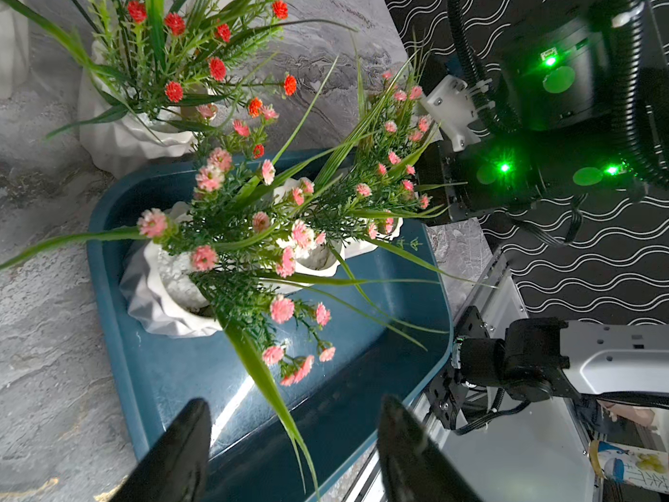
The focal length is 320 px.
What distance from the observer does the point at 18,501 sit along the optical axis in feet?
0.590

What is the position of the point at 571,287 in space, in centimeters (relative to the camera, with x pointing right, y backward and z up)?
(45.2, -68.5, -6.4)

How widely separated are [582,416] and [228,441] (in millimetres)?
891

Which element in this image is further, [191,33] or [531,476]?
[531,476]

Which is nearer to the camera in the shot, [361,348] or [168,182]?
[168,182]

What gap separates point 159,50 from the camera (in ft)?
0.487

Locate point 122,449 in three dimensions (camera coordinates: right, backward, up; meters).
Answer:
(-0.153, -0.221, -0.134)

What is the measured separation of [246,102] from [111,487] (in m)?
0.258

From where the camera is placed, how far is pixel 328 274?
0.280m

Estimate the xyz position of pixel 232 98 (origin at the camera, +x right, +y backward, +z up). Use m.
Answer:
(-0.059, -0.177, 0.082)

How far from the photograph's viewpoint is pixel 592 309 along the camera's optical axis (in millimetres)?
677

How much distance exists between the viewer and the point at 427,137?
0.862ft

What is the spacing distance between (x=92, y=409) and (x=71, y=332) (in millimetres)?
53

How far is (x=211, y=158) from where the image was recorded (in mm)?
137

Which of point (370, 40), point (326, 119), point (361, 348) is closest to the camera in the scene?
point (361, 348)

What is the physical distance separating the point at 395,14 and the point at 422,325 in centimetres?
59.7

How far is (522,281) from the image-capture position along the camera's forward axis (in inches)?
28.97

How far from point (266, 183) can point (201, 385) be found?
19.9cm

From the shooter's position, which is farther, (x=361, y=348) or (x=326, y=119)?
(x=326, y=119)

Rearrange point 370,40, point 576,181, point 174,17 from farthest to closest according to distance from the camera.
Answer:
point 370,40 → point 576,181 → point 174,17

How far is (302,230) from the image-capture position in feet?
0.478

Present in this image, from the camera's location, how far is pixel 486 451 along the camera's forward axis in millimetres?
546

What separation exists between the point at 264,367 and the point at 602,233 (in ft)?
2.236
